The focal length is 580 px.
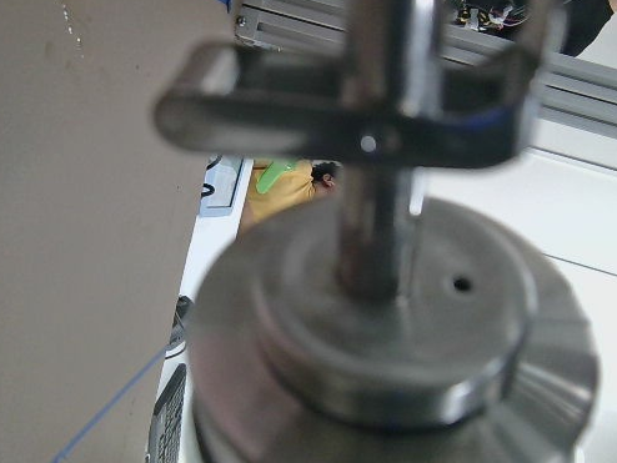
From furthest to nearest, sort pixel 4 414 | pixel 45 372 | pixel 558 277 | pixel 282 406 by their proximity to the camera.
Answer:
pixel 45 372, pixel 4 414, pixel 558 277, pixel 282 406

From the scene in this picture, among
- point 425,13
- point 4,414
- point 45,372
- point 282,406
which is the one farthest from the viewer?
point 45,372

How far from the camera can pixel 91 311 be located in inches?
18.08

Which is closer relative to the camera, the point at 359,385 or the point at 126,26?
the point at 359,385

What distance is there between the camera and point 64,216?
37.3 centimetres

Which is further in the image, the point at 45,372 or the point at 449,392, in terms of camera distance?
the point at 45,372

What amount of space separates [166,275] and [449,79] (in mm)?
544

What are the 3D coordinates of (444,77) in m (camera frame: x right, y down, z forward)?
(0.025, -0.029, 0.108)

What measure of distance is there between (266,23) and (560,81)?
285mm

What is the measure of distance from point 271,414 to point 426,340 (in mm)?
34

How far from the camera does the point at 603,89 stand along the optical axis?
536 millimetres

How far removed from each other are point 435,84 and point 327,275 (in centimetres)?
4.8

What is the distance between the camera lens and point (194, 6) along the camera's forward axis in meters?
0.474

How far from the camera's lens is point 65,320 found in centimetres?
42.0

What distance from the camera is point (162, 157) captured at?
1.673ft

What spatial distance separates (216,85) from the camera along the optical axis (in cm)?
11.2

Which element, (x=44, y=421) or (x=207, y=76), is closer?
(x=207, y=76)

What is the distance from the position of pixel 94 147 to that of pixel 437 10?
13.08 inches

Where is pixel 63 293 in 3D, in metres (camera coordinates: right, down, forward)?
(-0.172, 0.044, 0.404)

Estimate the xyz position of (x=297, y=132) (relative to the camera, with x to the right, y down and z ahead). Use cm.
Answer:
(-0.2, -1.8, 10.4)

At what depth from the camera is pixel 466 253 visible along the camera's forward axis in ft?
0.433

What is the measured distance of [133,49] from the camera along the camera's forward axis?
39.5cm

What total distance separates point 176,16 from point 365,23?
0.390 metres
